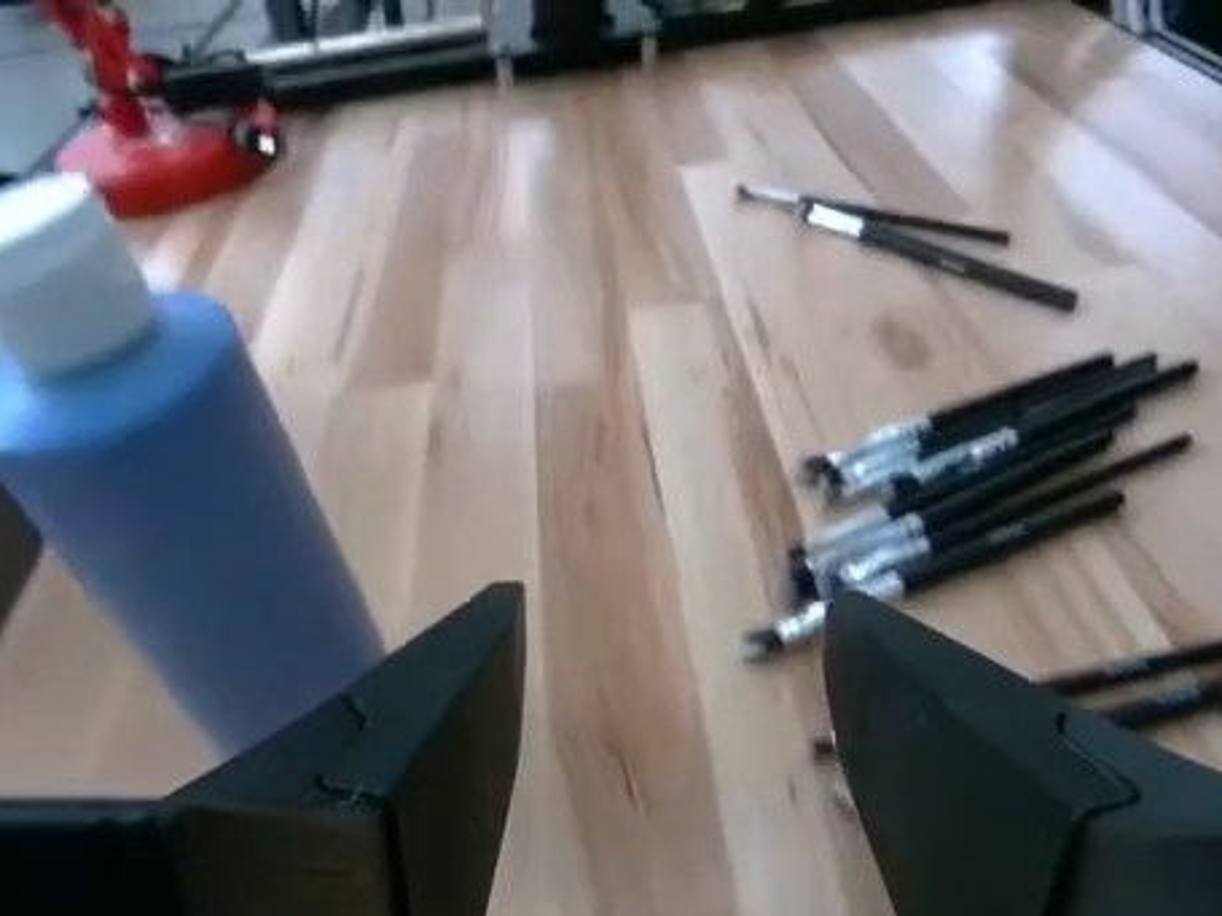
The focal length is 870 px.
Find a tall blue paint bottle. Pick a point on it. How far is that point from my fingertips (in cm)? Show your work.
Where the fingertips would meet: pixel (685, 643), depth ≈ 11.0 cm
Tall blue paint bottle: pixel (119, 417), depth ≈ 14.5 cm
Forward = object depth − fingertip depth = 14.5 − 11.0 = 3.5 cm
Right of the fingertips ≈ -9.1 cm
Down from the fingertips ≈ -3.1 cm
Straight-line distance = √(forward² + right² + down²) = √(3.5² + (-9.1)² + (-3.1)²) = 10.2 cm
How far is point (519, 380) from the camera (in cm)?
37.1
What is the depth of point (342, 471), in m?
0.342
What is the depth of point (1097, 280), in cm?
37.4
